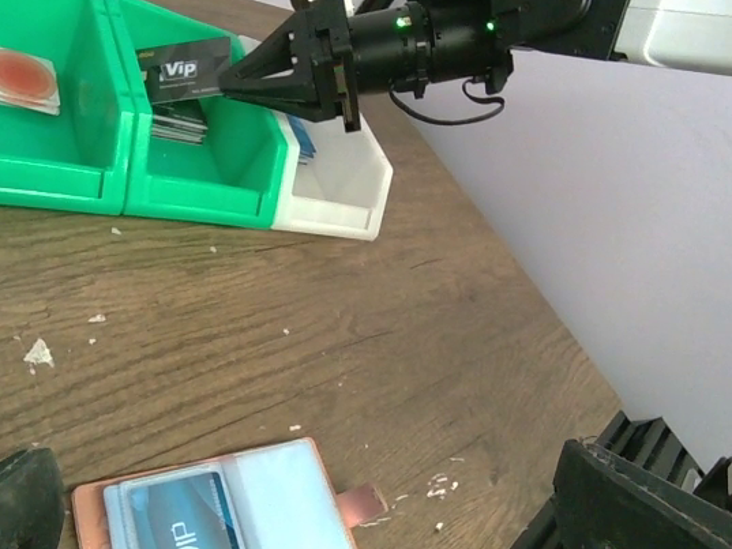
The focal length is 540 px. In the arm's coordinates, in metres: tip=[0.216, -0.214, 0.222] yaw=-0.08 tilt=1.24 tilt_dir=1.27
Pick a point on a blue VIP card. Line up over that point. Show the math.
Blue VIP card: at (184, 545)
Where the gripper would land: below the image
Offset right in the image ~ 0.050 m
Offset up in the image ~ 0.046 m
Image right, in the arm's axes = (cos(yaw), sin(yaw)) = (cos(-0.08), sin(-0.08)) = (0.997, -0.080)
Image up, in the arm's axes = (-sin(yaw), cos(yaw)) = (0.080, 0.997)
Move = offset right * image right + offset up * image up = 0.050 * (0.997, -0.080) + 0.046 * (0.080, 0.997) = (0.054, 0.042) m
Goal = tip + move = (0.216, -0.214) + (0.054, 0.042) = (0.270, -0.172) m
Distance to move = sqrt(0.054**2 + 0.042**2) = 0.068 m
Lined up before the move (within 0.02 m)? 0.068 >= 0.02, so no
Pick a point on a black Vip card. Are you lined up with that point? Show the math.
Black Vip card: at (192, 74)
Where the gripper would land: below the image
Offset right in the image ~ -0.021 m
Offset up in the image ~ 0.364 m
Image right, in the arm's axes = (cos(yaw), sin(yaw)) = (cos(-0.08), sin(-0.08)) = (0.997, -0.080)
Image up, in the arm's axes = (-sin(yaw), cos(yaw)) = (0.080, 0.997)
Move = offset right * image right + offset up * image up = -0.021 * (0.997, -0.080) + 0.364 * (0.080, 0.997) = (0.008, 0.365) m
Goal = tip + move = (0.216, -0.214) + (0.008, 0.365) = (0.224, 0.151) m
Distance to move = sqrt(0.008**2 + 0.365**2) = 0.365 m
Lined up (within 0.02 m)? 0.365 >= 0.02, so no
